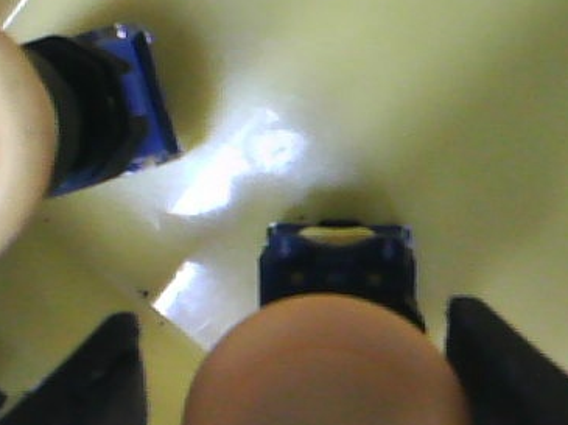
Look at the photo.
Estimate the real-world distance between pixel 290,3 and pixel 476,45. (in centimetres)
4.3 centimetres

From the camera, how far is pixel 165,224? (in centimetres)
18.0 centimetres

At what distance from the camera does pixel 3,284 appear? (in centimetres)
16.9 centimetres

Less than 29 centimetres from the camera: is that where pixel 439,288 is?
yes

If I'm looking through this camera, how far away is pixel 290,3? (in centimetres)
17.1 centimetres

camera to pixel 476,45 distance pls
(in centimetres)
16.8 centimetres

